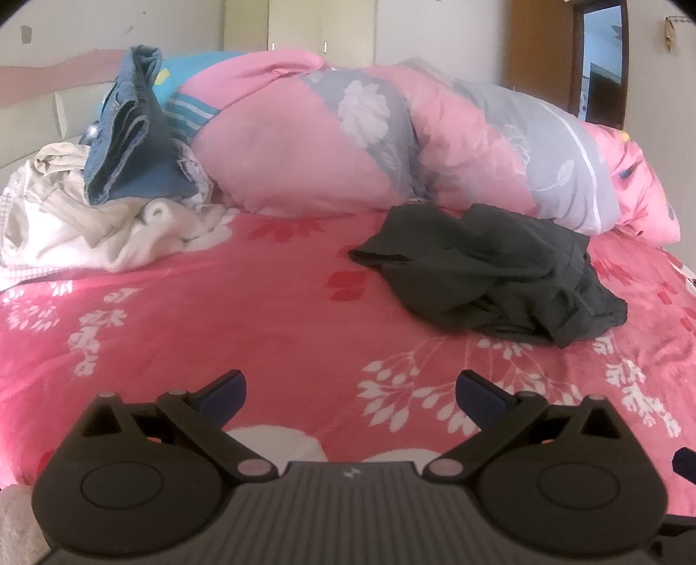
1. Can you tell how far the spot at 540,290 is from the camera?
11.0 inches
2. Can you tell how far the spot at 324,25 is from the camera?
66.6 inches
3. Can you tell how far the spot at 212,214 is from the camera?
21.8 inches
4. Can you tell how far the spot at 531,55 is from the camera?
60.9 inches
